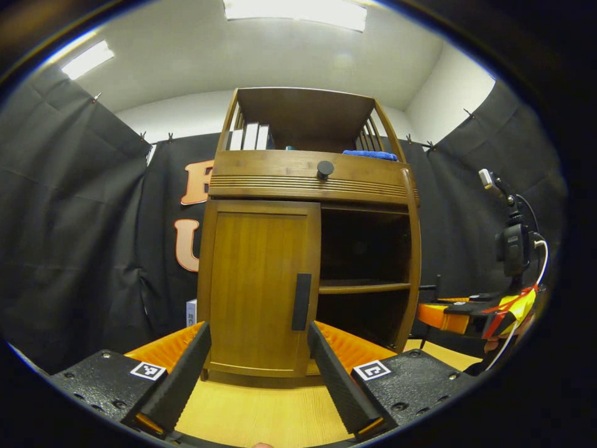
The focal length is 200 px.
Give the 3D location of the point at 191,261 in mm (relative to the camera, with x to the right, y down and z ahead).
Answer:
(-531, 216, 882)

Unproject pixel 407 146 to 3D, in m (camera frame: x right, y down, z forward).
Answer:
(0.893, -0.678, 1.303)

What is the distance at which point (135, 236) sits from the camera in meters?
0.81

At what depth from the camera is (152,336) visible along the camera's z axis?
71.6 centimetres

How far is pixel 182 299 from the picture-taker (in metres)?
0.87

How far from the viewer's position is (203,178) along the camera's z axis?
97.7cm

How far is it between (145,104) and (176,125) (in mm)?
1027

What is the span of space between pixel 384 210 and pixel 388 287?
0.703ft

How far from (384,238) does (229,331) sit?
580 mm

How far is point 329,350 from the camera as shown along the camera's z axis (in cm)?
11.0

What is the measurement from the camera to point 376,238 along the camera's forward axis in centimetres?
71.4

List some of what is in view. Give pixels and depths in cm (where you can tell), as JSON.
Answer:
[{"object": "table", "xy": [262, 410]}, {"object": "blue cloth", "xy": [369, 154], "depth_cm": 54.4}, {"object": "round knob", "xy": [324, 168], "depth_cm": 44.0}]

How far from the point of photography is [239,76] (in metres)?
1.54

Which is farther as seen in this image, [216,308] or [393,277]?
[393,277]

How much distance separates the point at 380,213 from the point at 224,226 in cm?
39.5

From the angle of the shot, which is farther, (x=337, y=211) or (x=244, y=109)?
(x=244, y=109)

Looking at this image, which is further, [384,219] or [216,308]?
[384,219]

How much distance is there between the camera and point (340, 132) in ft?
3.07
